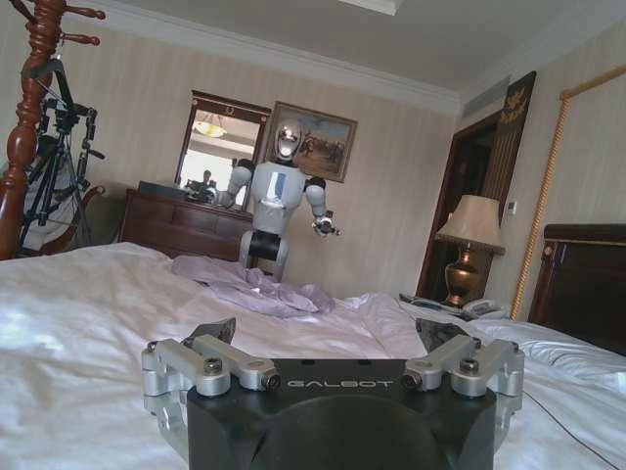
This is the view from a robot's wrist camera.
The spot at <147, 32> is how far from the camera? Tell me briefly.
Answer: Close to 3.53 meters.
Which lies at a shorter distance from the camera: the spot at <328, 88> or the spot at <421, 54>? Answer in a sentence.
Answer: It looks like the spot at <421, 54> is nearer.
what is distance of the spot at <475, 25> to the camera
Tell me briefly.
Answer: Depth: 2.63 meters.
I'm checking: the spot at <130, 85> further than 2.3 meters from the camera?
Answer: Yep
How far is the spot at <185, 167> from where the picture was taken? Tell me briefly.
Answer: Maybe 3.55 meters.
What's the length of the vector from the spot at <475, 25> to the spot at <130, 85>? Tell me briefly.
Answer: About 2.96 meters, straight-line.
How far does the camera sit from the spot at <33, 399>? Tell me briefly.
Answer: 0.45 meters or so.
